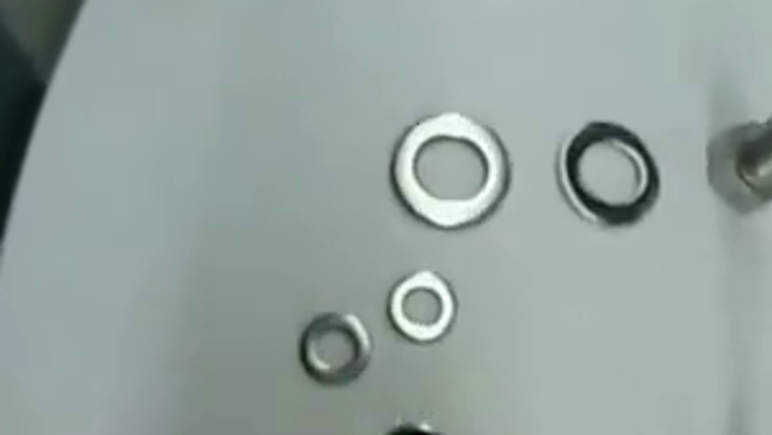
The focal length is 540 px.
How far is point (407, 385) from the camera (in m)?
0.144
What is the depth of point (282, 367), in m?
0.144
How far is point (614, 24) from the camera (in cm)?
18.2
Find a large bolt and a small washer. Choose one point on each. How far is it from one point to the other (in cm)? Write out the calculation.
Large bolt: at (755, 157), depth ≈ 14.7 cm
Small washer: at (420, 282), depth ≈ 15.2 cm
Gap across the image ≈ 11.5 cm
Depth gap = 15.2 - 14.7 = 0.5 cm
Distance = √(gap across the image² + depth gap²) = √(11.5² + 0.5²) = 11.5 cm
